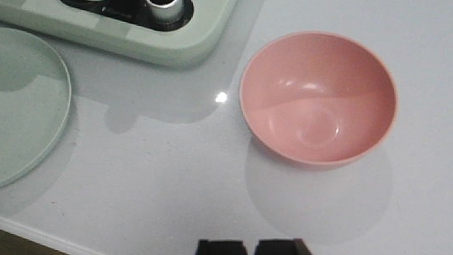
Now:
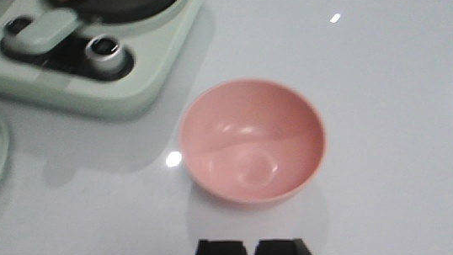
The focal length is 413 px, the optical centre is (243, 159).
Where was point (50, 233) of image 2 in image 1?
[113, 179]
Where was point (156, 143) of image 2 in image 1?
[215, 94]
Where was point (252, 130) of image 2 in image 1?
[315, 85]
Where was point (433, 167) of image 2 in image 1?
out of view
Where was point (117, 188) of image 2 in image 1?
[176, 139]
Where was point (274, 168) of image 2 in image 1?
[338, 128]
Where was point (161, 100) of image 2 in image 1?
[221, 48]
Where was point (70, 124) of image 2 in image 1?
[131, 70]
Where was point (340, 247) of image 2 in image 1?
[401, 215]
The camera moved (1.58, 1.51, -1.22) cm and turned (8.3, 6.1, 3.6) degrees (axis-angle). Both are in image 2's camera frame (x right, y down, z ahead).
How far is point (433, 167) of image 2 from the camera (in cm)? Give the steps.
In image 1: out of view, so can't triangulate
Depth by eye ≈ 44.2 cm
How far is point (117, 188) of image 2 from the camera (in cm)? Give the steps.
In image 1: (176, 139)
Lens distortion: small
With the camera's turn undone = (176, 139) rotated by (-8.3, -6.1, -3.6) degrees = (130, 205)
Parallax in y = 205 - 188 = 17 px
Pixels from centre = 205 - 159 = 46 px
Depth = (focal length · move down - pixels from centre · move ahead) / parallax = (413 · 1.51 - 46 · (-1.22)) / 17 = (623.63 - (-56.12)) / 17 = 679.75 / 17 = 40.0 cm
